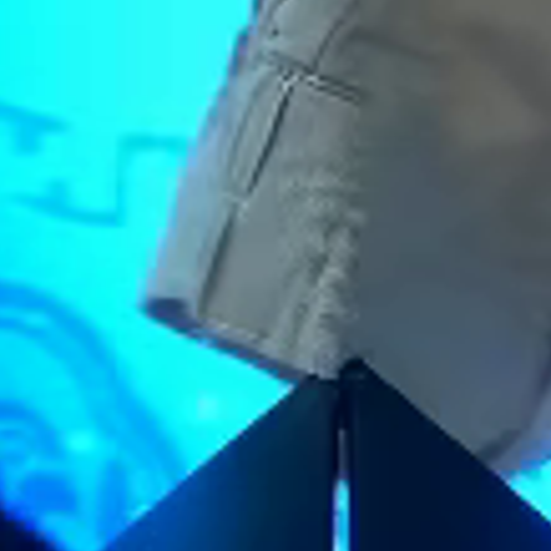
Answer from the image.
From the viewpoint of this photo, pixel <93, 103> is 40.2 cm away.
In the real scene, pixel <63, 432> and pixel <93, 103> are separated by 11.8 cm, point to point.
Pixel <63, 528> has a depth from the camera of 44.2 cm.
In this image, the depth of pixel <113, 58> is roughly 39.4 cm.
Pixel <63, 528> lies at a distance from pixel <88, 149> of about 13.8 cm.
